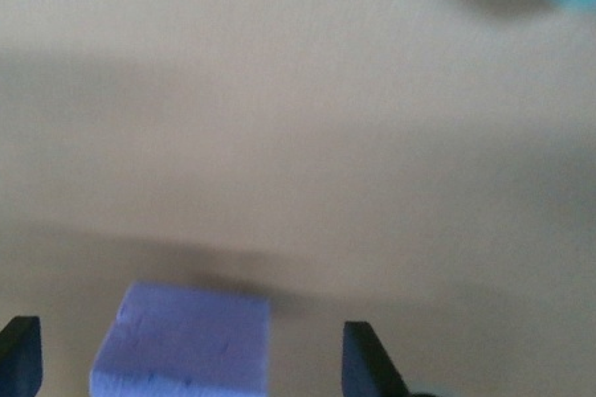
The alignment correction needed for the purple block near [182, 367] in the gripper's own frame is 0.4 cm left and 0.7 cm down.
